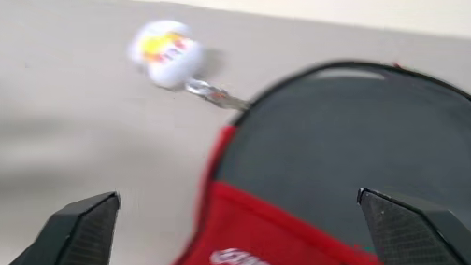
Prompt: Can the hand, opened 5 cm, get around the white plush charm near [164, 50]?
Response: no

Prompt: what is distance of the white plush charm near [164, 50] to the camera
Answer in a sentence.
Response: From the viewpoint of this photo, the white plush charm near [164, 50] is 31.7 cm away.

